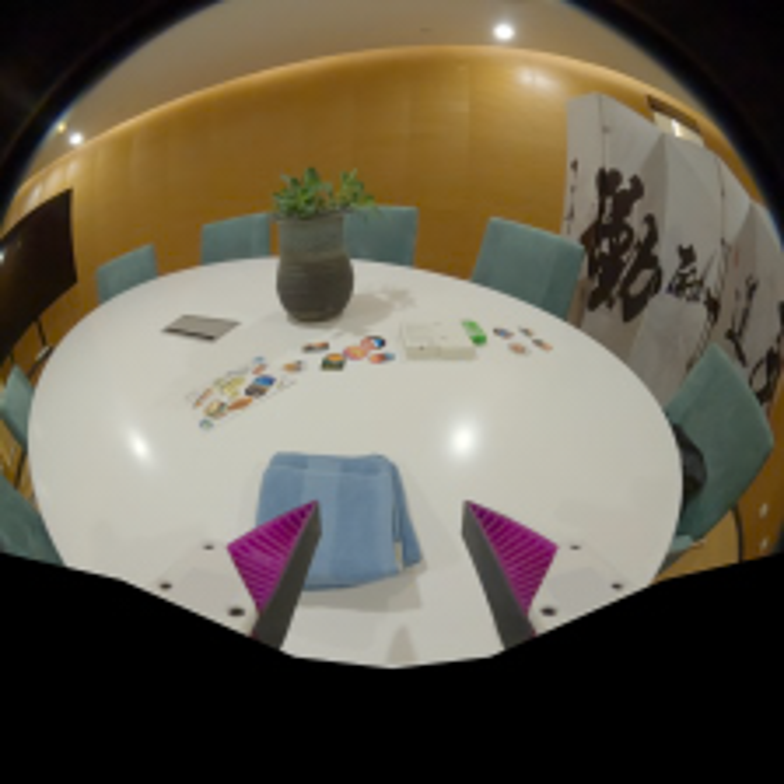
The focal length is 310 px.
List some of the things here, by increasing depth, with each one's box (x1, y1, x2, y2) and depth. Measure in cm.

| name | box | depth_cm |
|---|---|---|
| folded blue cloth | [256, 452, 420, 588] | 34.5 |
| green plant | [273, 168, 374, 220] | 53.7 |
| sticker sheet | [186, 357, 301, 430] | 56.5 |
| dark gray vase | [276, 214, 354, 322] | 65.3 |
| round colorful sticker | [360, 336, 385, 354] | 68.1 |
| green plastic object | [462, 318, 486, 346] | 71.9 |
| gray notebook | [164, 315, 238, 340] | 76.5 |
| teal chair | [472, 217, 584, 318] | 114.0 |
| teal chair | [343, 206, 420, 266] | 148.8 |
| teal chair | [200, 214, 270, 266] | 148.9 |

